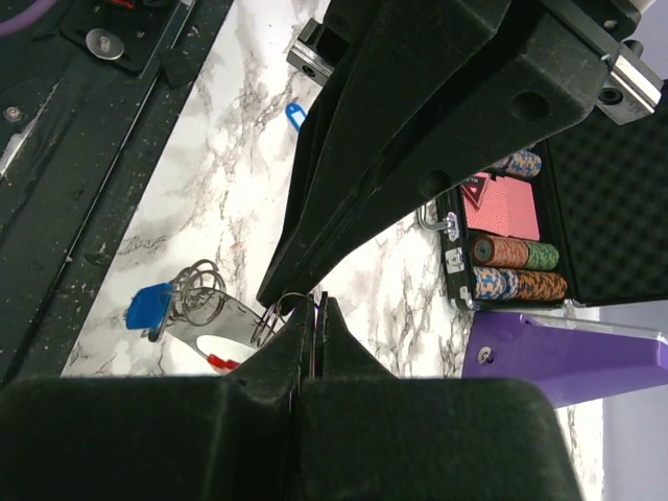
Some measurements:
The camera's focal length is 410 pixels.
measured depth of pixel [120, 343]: 12.6 inches
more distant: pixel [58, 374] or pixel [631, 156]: pixel [631, 156]
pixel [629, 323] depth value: 25.4 inches
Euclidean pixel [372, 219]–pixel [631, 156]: 24.7 inches
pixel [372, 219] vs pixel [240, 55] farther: pixel [240, 55]
